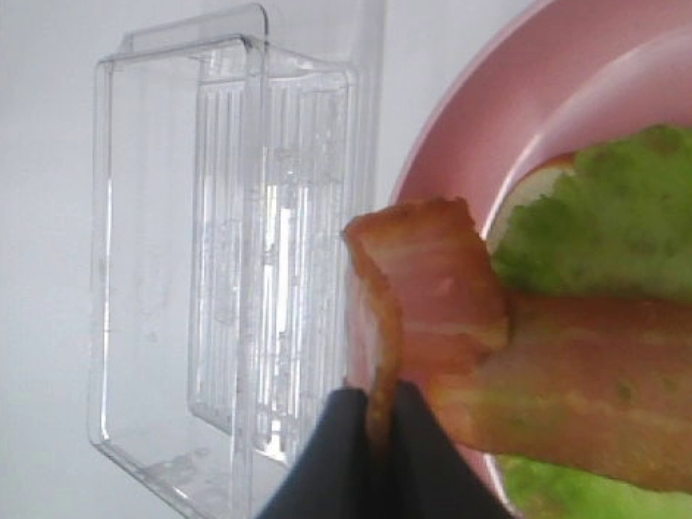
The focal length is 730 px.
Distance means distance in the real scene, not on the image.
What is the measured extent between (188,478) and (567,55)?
0.23m

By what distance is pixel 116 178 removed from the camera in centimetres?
35.9

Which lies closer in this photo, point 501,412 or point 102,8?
point 501,412

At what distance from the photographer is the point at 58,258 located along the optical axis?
528 millimetres

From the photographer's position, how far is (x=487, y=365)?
7.81 inches

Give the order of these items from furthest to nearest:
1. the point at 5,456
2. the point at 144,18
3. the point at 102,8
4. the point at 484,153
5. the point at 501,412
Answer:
the point at 5,456 > the point at 102,8 > the point at 144,18 > the point at 484,153 > the point at 501,412

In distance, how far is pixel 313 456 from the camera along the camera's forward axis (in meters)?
0.09

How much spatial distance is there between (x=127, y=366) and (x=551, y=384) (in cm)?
25.5

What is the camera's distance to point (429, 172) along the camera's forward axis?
22.1cm

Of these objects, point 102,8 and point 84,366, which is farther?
point 84,366

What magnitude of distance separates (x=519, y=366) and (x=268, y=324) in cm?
16.4

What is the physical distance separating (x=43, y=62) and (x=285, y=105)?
304mm

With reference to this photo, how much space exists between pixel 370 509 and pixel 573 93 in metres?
0.14

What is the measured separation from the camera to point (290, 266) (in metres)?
0.32

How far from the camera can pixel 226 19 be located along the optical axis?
10.82 inches

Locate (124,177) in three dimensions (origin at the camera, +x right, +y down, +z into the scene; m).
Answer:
(-0.109, -0.041, 0.365)

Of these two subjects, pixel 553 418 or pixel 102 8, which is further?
pixel 102 8

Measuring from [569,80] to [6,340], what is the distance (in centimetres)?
55.8

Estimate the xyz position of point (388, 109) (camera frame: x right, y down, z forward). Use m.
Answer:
(0.016, -0.056, 0.272)

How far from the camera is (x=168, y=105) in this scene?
0.39 meters

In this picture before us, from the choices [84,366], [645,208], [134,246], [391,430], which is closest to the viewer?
[391,430]

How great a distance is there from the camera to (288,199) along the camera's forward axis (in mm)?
319

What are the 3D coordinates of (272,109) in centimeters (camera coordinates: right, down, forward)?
(-3.3, -6.7, 32.6)
